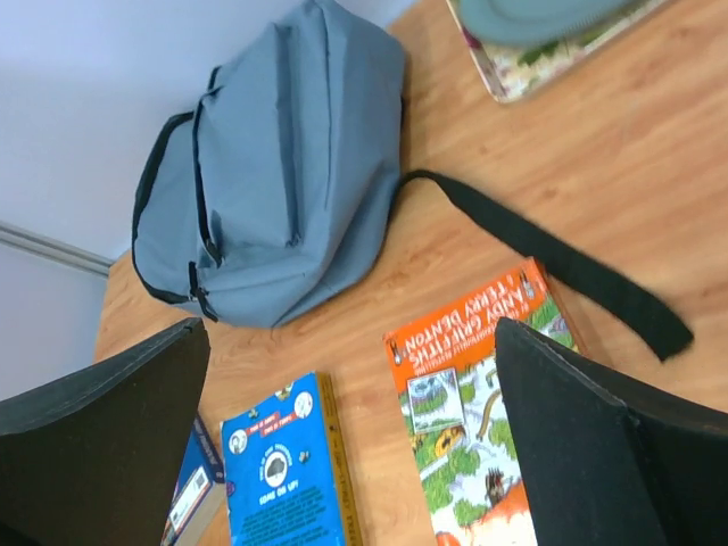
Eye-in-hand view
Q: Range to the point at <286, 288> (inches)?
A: 18.5 in from the camera.
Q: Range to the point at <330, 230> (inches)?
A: 16.9 in from the camera.
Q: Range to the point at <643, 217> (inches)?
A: 12.8 in from the camera.
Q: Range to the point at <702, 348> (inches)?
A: 11.0 in from the camera.
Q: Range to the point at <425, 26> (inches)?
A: 21.7 in from the camera.
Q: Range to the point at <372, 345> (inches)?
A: 17.5 in from the camera.
